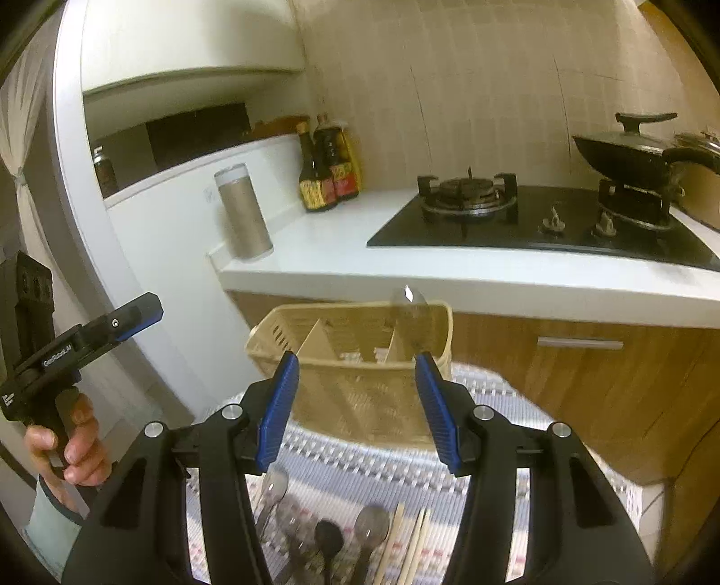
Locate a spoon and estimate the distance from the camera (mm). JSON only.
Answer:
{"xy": [412, 315], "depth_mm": 238}

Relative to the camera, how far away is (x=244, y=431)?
66 mm

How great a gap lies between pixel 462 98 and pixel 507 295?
65.2 centimetres

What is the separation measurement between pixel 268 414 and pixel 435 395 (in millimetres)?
55

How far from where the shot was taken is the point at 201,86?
0.524 metres

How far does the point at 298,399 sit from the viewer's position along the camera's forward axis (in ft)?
0.890

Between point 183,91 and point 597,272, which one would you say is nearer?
point 597,272

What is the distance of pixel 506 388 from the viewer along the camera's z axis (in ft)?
0.947

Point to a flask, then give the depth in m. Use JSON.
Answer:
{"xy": [243, 214], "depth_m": 0.502}

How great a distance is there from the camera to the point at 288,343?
0.315m

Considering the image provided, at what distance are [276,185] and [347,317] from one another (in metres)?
0.578

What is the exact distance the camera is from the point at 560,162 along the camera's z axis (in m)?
0.576

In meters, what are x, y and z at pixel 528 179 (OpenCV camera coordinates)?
(0.496, -0.332, 0.657)

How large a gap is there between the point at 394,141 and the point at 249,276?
61.6cm

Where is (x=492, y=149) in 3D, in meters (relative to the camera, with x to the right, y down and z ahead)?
(0.386, -0.415, 0.661)

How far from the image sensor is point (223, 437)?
0.061 meters

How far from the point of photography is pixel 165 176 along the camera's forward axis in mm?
427

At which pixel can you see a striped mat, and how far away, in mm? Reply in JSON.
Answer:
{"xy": [360, 464], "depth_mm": 259}

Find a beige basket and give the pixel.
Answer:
(315, 360)

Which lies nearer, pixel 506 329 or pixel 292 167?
pixel 506 329
